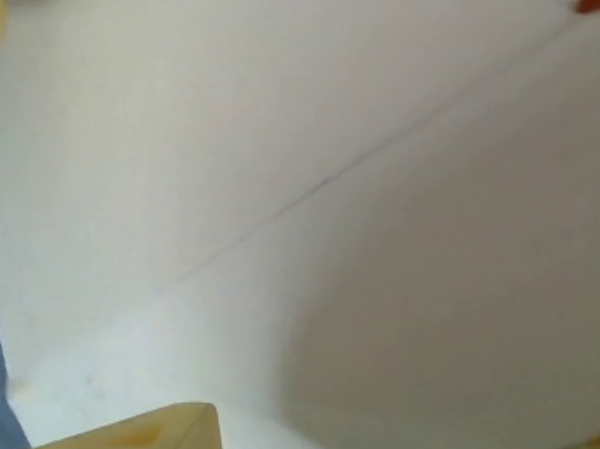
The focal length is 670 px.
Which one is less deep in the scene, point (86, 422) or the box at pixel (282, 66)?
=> the box at pixel (282, 66)
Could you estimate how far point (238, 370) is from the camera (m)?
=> 0.108 m
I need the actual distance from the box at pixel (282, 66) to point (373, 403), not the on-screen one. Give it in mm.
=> 49 mm
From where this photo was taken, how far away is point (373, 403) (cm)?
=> 9.2 cm
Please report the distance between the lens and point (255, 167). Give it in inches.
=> 4.0 in
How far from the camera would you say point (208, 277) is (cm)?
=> 11.1 cm
